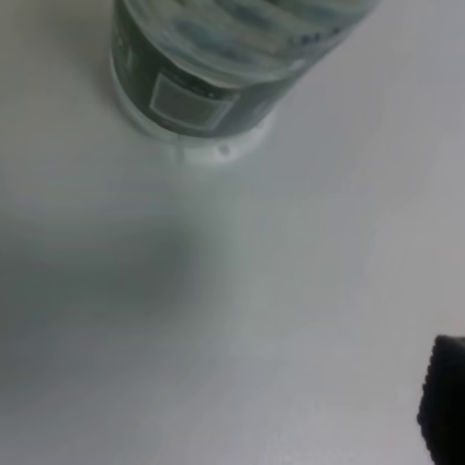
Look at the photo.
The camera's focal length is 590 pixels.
Give me the side offset to the bottle, measured from the fingertips. Use millimetres. Use a full sentence. Answer: Measured sideways from the fingers, the position of the bottle is 6 mm right.
How much approach distance remains between the fingertips and the bottle (millimetres)? Use a full sentence. Answer: The axial distance from the jaws to the bottle is 37 mm.
